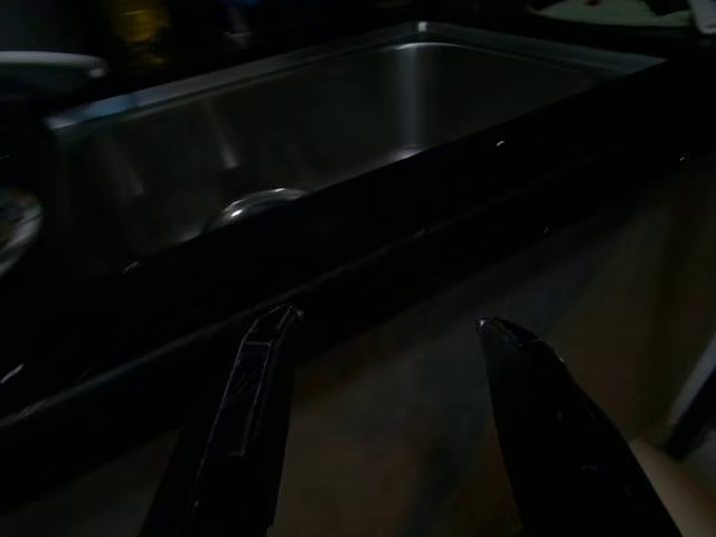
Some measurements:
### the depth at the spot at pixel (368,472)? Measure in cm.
35.6 cm.

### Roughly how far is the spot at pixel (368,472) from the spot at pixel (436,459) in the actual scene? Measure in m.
0.085 m.

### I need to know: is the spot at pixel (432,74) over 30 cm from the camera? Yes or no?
Yes.

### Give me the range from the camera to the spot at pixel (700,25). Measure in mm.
417 mm.

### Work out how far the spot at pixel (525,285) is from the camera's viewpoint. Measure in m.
0.331 m.

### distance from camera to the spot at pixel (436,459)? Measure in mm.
411 mm.

